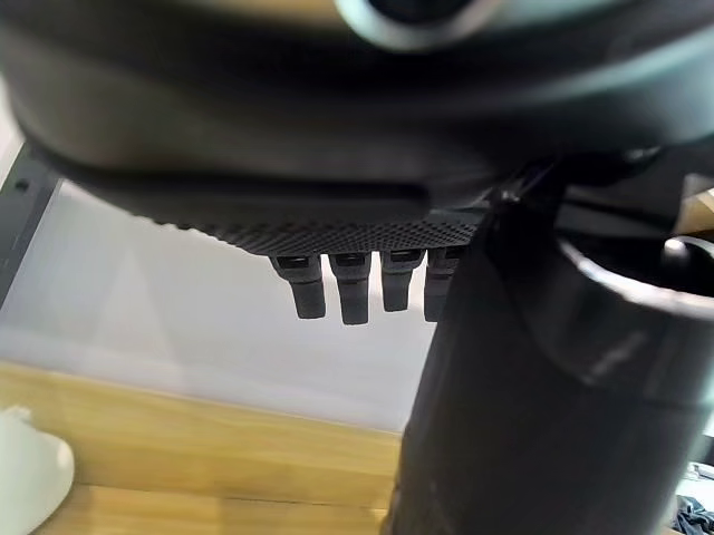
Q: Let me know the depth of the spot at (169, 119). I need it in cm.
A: Close to 4.9cm.
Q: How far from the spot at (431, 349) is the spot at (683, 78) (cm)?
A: ~5.8cm
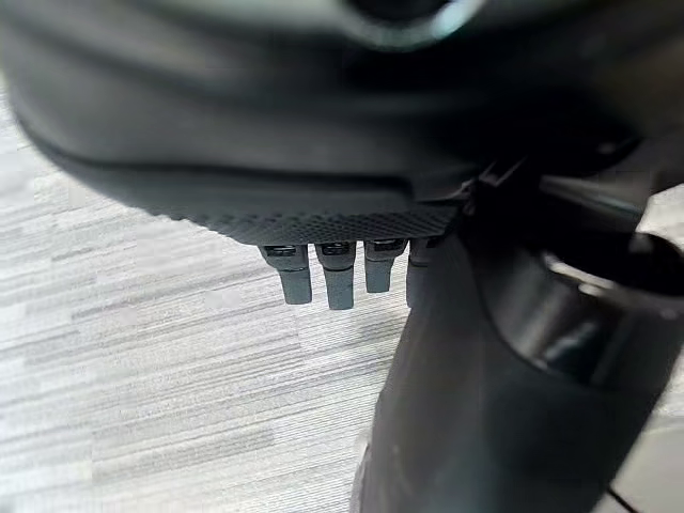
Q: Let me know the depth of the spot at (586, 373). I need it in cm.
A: Close to 4.6cm.
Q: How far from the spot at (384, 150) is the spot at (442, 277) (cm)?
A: ~2.6cm
